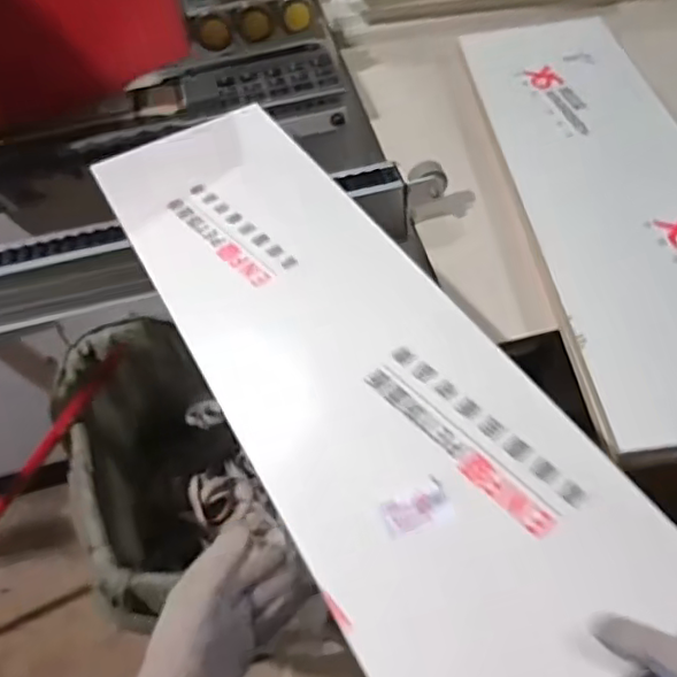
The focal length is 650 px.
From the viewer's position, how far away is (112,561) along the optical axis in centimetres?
92.9

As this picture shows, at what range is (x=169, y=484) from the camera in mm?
1295

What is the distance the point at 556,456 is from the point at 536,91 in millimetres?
661

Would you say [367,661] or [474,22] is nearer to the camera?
[367,661]

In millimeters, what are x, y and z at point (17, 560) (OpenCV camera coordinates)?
(-737, 511, 1543)

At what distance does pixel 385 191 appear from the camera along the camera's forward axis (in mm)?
804

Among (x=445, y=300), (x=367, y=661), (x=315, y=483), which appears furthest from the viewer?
(x=445, y=300)

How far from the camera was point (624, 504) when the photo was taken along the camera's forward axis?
49.0cm

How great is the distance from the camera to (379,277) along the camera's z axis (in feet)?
2.21

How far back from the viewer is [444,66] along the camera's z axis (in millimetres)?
1105

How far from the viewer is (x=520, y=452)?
53.3 centimetres

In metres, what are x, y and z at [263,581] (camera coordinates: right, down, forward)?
(-0.060, 0.201, 0.545)

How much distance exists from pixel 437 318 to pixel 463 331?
0.03 metres

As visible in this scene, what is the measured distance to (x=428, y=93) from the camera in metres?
1.07

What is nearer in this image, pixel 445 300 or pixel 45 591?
pixel 445 300

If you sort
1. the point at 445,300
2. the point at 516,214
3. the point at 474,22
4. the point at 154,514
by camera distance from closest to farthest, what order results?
the point at 445,300 → the point at 516,214 → the point at 474,22 → the point at 154,514

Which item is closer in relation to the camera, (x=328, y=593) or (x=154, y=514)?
(x=328, y=593)

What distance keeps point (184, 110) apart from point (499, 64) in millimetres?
503

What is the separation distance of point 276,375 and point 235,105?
0.53 m

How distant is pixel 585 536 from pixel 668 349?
1.145ft

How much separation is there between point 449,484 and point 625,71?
2.506 ft

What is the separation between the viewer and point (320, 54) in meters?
1.05

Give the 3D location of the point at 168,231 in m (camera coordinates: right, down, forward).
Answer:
(-0.198, -0.127, 0.769)
